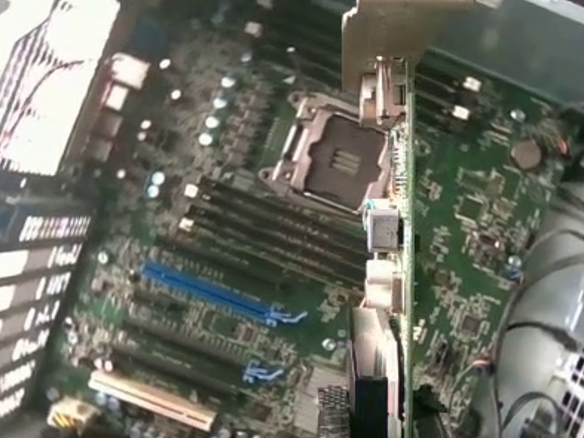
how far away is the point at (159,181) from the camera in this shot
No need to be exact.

16 in.

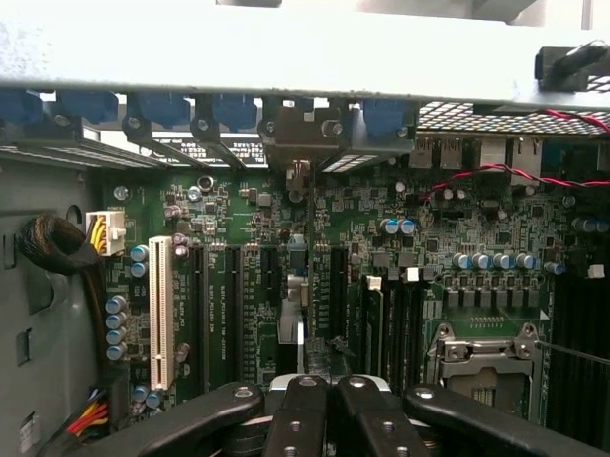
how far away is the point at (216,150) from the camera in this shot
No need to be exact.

5 in.

